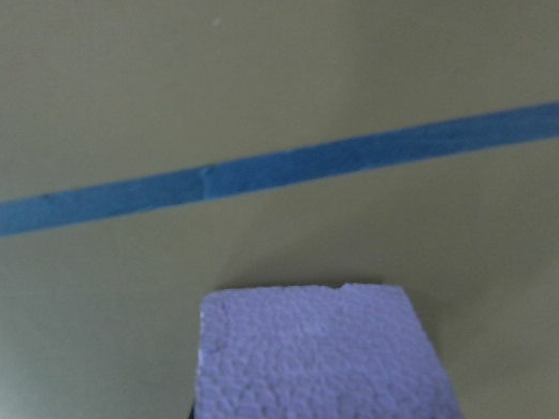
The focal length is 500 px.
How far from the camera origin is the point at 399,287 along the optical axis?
5.94 inches

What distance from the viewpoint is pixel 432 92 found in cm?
13.5

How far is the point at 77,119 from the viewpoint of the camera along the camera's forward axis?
12.9 cm

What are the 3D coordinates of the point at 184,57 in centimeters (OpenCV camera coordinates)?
(-2.4, -3.8, 12.6)

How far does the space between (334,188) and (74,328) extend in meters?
0.091

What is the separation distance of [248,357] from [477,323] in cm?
8.2

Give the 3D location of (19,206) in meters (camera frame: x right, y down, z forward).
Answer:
(-0.072, -0.001, 0.136)

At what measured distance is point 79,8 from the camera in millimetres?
119

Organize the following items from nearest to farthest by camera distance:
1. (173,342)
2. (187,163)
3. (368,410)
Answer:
(368,410)
(187,163)
(173,342)

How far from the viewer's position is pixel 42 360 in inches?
6.15

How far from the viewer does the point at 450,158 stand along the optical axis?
14.2cm

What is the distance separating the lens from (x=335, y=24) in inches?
4.96

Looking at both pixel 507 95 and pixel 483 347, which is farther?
pixel 483 347

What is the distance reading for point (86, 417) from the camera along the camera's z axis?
16.7 centimetres

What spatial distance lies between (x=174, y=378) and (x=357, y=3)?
0.126 metres

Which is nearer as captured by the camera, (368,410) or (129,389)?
(368,410)

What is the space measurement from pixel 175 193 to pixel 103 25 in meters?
0.046
